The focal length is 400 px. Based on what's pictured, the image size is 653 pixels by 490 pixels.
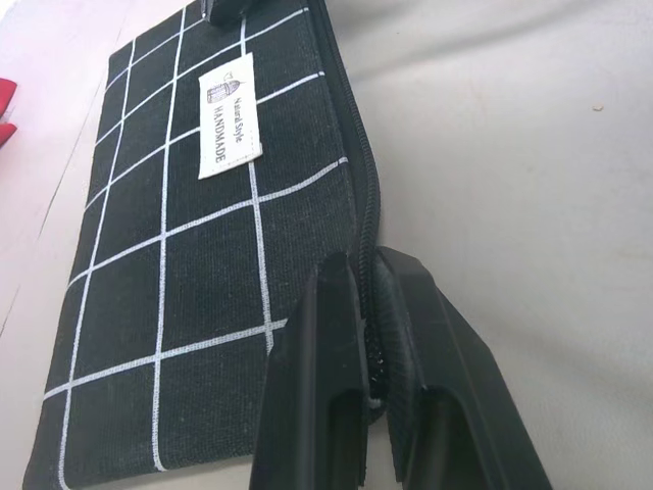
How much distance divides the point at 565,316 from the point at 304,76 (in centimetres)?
10.9

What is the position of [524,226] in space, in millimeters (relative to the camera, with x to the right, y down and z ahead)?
(51, -5, 103)

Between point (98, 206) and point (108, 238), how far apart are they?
2.2 cm

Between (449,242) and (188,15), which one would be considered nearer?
(449,242)

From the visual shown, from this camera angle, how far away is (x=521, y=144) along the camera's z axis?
0.113 meters

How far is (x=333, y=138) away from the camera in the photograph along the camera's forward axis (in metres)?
0.121

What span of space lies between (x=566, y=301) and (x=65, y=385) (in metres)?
0.149

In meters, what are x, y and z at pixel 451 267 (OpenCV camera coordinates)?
(0.033, 0.006, 0.106)

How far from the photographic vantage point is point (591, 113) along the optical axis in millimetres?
108

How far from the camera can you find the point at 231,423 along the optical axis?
0.325 feet

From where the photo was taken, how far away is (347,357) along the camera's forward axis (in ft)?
0.203

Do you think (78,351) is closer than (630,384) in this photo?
No

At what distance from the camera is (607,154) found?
10.1cm

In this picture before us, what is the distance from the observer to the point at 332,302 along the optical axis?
0.235ft

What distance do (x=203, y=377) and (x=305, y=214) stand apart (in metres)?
0.052

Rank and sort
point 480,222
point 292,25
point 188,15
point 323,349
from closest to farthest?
point 323,349 → point 480,222 → point 292,25 → point 188,15

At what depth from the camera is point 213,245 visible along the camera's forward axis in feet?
0.410

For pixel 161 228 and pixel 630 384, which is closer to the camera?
pixel 630 384

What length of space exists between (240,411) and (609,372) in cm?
8.3

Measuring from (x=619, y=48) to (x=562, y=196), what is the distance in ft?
0.160

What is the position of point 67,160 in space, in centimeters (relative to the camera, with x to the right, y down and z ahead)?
(-17.4, -5.7, 26.9)

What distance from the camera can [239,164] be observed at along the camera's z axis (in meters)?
0.135

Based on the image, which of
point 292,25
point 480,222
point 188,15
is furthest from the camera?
point 188,15
